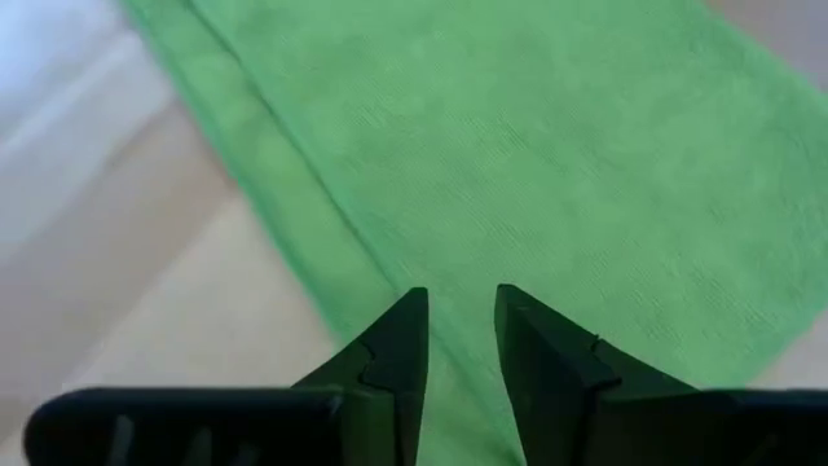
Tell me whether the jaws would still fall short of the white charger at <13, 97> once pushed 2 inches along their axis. I can't tell, because I don't see any white charger.
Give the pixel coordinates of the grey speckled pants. I can't tell, because I don't see any grey speckled pants.
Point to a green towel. <519, 168>
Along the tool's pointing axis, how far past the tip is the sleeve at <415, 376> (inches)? I'd need a view that shows the sleeve, and this one doesn't.
